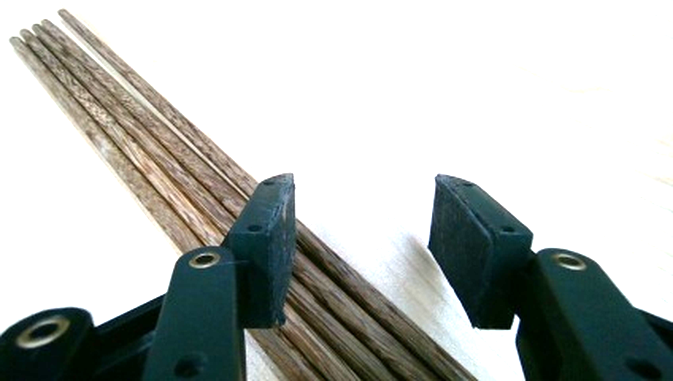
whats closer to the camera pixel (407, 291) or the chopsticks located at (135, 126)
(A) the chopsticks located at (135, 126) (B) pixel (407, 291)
(B) pixel (407, 291)
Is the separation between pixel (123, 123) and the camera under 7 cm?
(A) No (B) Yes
(A) No
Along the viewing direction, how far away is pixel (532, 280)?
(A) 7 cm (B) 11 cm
(A) 7 cm
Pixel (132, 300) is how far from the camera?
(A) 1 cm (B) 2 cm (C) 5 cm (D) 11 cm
(D) 11 cm
